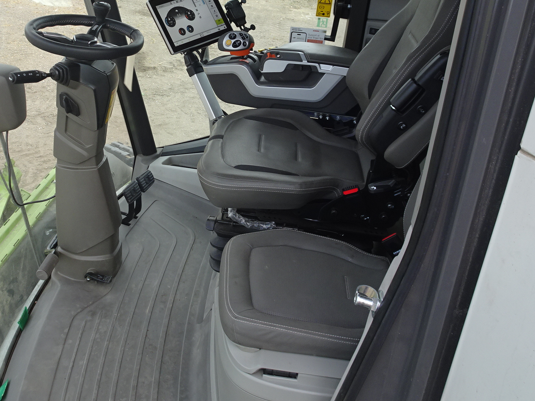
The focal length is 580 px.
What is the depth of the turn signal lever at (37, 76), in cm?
179.0
